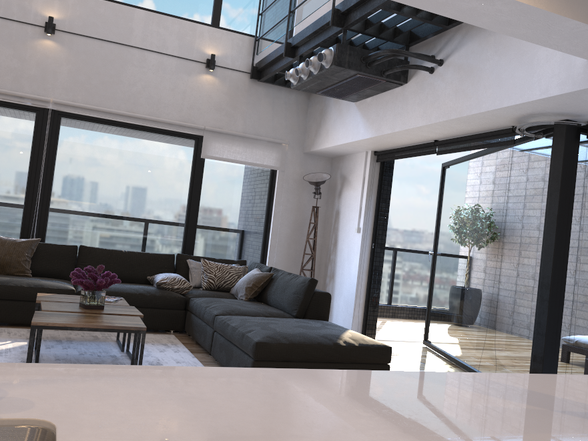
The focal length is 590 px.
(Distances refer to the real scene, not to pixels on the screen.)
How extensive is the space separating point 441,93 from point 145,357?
306cm

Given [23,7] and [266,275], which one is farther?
[23,7]

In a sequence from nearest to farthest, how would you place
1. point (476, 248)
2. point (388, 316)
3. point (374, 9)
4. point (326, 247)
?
point (374, 9), point (476, 248), point (326, 247), point (388, 316)

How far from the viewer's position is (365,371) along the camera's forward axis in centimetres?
143

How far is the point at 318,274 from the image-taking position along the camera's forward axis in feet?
24.1

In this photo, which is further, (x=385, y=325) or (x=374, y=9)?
(x=385, y=325)

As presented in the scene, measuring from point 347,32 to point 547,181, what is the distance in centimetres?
219

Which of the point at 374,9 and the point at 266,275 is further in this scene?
the point at 266,275

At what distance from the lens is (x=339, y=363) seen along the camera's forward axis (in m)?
3.90

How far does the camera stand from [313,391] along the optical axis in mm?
1179

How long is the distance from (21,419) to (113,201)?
5.89m

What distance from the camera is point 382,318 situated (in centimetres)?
876

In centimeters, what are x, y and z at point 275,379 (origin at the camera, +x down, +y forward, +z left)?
(33, 124, 4)

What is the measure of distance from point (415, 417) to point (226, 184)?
19.8ft

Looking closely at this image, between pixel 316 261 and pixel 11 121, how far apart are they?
3.74 meters

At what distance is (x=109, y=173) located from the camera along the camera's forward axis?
6.49 metres

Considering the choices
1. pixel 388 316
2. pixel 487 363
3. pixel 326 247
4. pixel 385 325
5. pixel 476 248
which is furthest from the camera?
pixel 388 316

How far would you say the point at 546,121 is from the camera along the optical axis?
401 centimetres

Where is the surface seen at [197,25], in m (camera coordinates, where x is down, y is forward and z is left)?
(-2.22, 6.73, 1.10)

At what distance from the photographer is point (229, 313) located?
15.4 feet

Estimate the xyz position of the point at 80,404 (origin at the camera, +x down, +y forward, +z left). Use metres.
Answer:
(0.29, 0.94, 0.34)

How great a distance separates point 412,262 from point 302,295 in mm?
4617

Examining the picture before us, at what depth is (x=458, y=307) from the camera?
5759mm
